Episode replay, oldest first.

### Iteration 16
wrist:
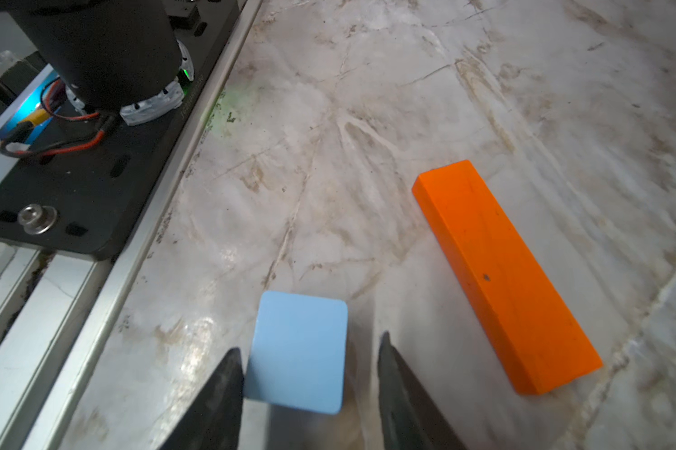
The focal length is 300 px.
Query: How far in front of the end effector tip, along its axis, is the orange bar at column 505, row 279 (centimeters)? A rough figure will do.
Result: 3 centimetres.
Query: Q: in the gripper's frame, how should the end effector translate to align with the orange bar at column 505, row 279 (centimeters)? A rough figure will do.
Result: Right: 8 centimetres, up: 0 centimetres.

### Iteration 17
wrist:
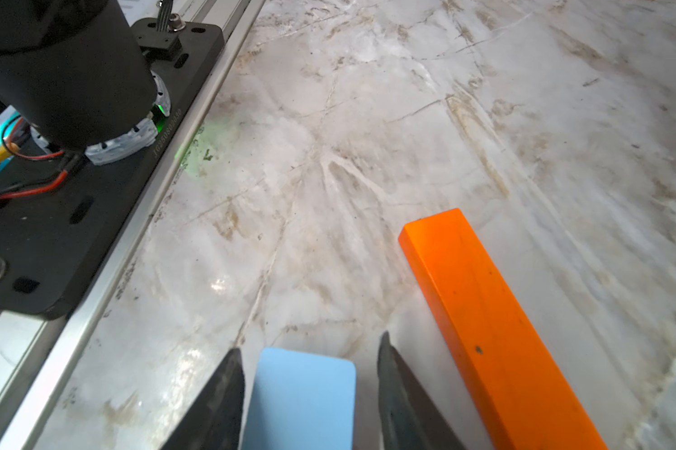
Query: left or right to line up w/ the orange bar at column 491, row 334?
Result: Right.
